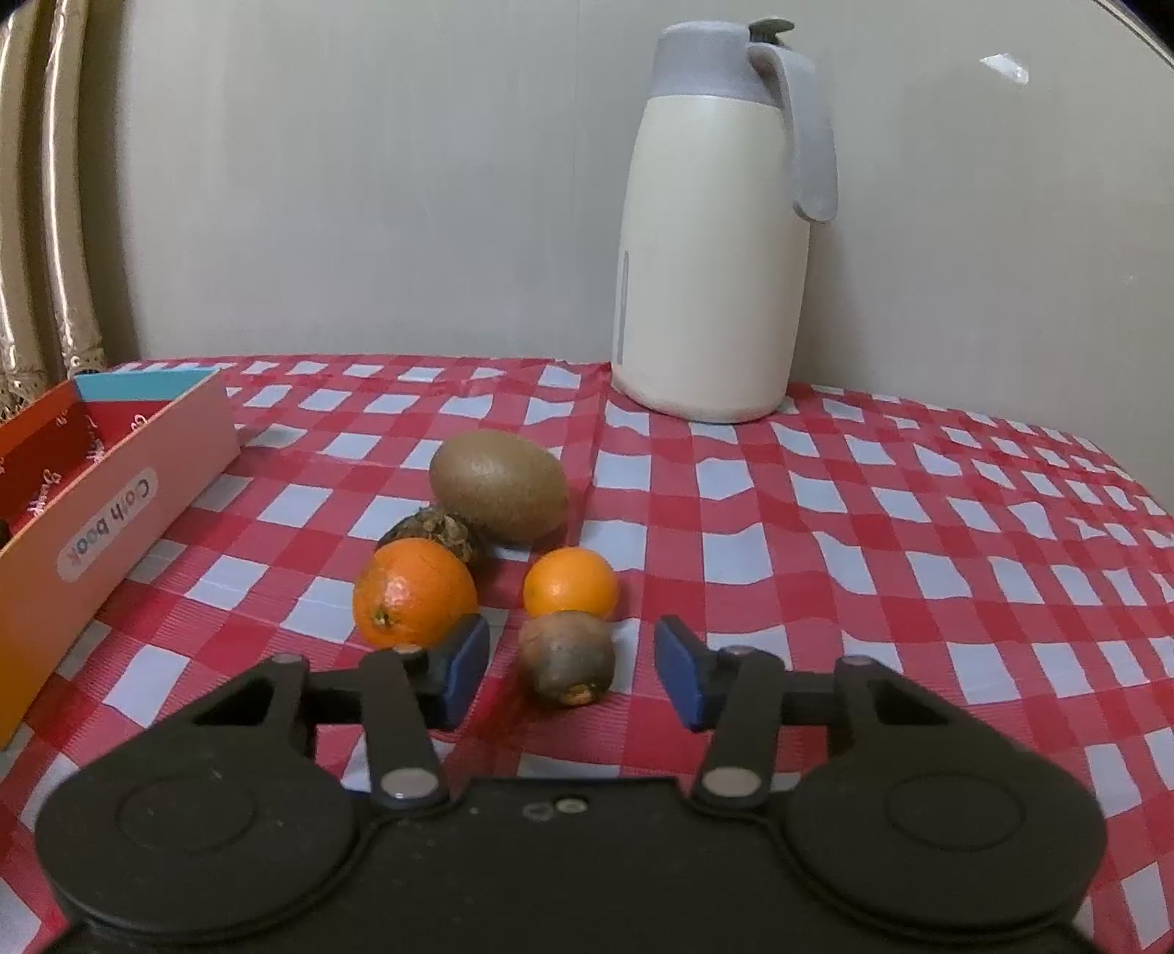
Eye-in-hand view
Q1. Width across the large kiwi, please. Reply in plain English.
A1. Around 4.1 centimetres across.

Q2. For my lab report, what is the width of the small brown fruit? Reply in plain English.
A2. It measures about 2.8 centimetres.

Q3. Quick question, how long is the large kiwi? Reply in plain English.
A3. I'd say 5.9 centimetres.

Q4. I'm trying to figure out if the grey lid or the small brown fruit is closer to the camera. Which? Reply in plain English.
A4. It looks like the small brown fruit is nearer.

